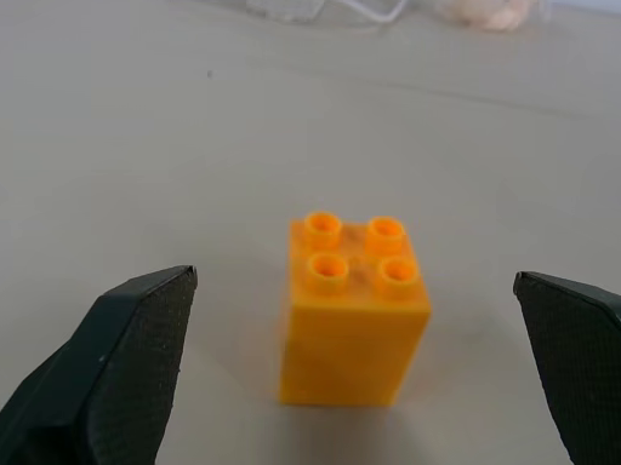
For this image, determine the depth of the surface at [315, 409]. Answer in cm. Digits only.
12.0
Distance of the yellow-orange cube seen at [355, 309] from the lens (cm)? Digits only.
10.3
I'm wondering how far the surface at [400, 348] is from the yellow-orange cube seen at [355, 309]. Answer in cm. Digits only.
1.7
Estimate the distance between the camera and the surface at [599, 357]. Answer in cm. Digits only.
7.1
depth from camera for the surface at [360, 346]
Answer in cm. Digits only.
11.0
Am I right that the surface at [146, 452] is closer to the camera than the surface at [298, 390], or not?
Yes
